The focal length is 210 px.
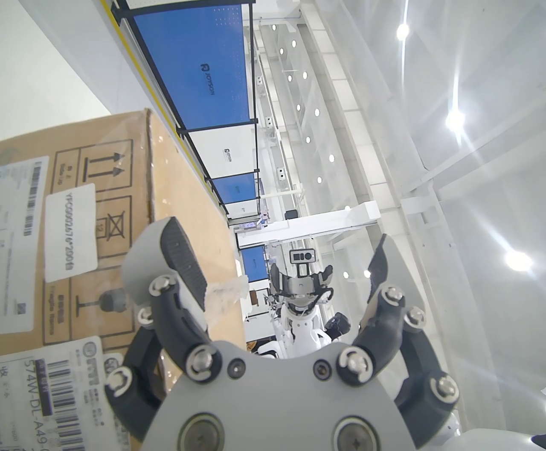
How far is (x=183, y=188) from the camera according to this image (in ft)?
0.548

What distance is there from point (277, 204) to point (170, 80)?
5141mm

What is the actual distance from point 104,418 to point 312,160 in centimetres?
793.5

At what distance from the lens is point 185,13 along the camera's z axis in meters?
1.560

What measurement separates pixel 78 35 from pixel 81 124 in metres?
1.781

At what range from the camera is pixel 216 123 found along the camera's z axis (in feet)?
8.959

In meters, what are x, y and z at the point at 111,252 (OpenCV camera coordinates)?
(-0.086, 0.014, 0.101)

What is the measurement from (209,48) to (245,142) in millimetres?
1373

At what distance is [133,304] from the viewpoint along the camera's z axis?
0.095 meters

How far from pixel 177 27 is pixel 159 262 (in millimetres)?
2476

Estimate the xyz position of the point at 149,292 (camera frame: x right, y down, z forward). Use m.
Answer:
(-0.052, 0.027, 0.080)

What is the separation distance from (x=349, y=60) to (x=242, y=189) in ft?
16.002

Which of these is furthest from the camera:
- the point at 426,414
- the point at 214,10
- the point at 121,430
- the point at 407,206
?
the point at 407,206

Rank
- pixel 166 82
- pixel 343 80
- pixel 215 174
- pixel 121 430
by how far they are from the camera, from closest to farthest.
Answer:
pixel 121 430 < pixel 166 82 < pixel 215 174 < pixel 343 80

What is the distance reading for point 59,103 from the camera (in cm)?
23.3

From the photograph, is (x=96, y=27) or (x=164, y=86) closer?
(x=96, y=27)

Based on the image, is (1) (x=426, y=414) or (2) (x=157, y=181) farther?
(2) (x=157, y=181)

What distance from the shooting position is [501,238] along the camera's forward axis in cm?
313.8

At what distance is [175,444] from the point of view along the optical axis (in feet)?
0.147

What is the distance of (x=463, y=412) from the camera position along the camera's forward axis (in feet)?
12.263

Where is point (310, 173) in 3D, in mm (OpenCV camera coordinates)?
(1184, -1925, 7573)

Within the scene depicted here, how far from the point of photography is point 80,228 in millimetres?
103
